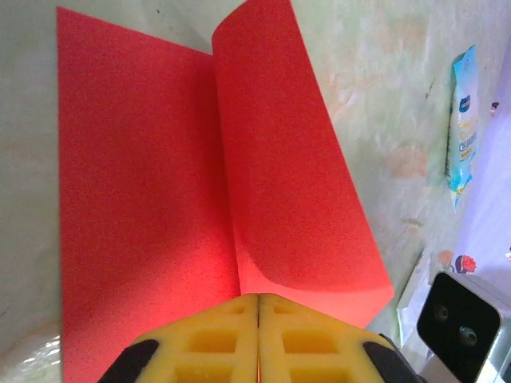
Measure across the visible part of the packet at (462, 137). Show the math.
True size ≈ 17.6 cm
Edge pixels: (458, 202), (468, 49)
Size in pixels = √((468 − 458)² + (202 − 49)²) = 153 px
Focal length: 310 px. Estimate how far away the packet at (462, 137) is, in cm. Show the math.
Depth = focal length × true size / size in pixels = 310 × 17.6 / 153 = 35.7 cm
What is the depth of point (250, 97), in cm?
8.3
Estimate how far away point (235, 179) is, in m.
0.095
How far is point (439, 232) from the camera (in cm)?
43.0
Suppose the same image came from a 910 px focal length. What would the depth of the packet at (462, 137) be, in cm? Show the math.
Depth = focal length × true size / size in pixels = 910 × 17.6 / 153 = 104.7 cm
